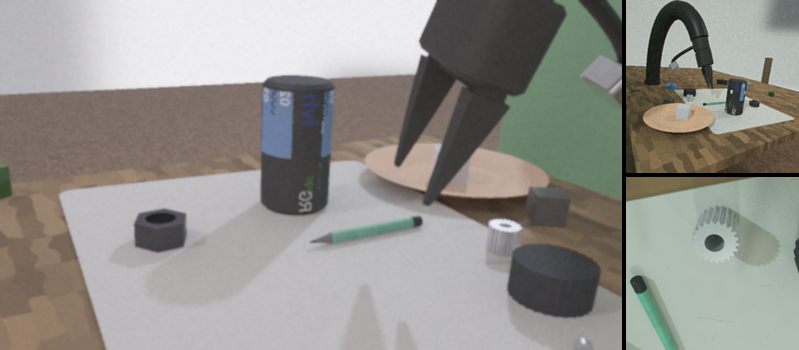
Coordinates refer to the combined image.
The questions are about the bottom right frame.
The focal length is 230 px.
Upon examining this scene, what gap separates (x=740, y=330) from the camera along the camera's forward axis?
0.196 meters

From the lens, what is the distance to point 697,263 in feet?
0.527

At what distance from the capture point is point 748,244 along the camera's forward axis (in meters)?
0.148

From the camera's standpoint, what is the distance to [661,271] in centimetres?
16.9

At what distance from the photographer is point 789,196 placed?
0.129 metres

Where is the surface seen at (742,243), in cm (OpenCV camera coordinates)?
(1.9, -1.3, 14.8)

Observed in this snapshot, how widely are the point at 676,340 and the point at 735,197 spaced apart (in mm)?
147

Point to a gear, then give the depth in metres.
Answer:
[715, 242], 0.136 metres

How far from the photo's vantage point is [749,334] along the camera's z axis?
19.7 cm

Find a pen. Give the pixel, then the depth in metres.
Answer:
(654, 317), 0.186 metres

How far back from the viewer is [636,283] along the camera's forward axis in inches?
6.52

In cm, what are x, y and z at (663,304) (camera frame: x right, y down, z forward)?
(-4.1, 3.4, 18.8)

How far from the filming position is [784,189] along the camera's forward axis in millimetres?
127
